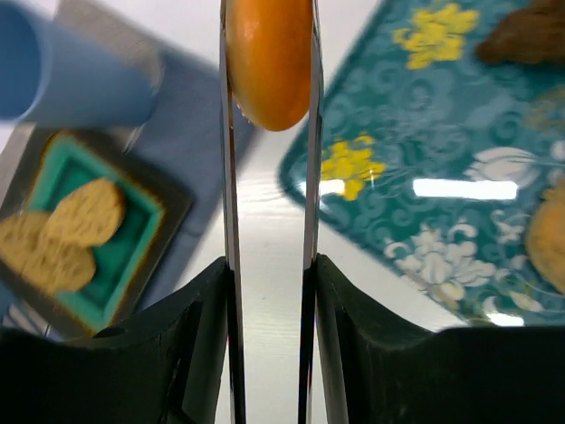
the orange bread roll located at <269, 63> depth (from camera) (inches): 6
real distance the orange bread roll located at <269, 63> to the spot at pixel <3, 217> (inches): 15
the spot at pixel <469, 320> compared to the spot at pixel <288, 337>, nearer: spot at pixel <469, 320>
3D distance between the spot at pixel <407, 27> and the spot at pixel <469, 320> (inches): 9
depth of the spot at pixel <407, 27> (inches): 11
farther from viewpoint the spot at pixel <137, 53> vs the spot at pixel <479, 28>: spot at pixel <137, 53>
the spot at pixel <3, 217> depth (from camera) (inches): 16
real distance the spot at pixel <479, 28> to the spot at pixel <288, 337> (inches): 12
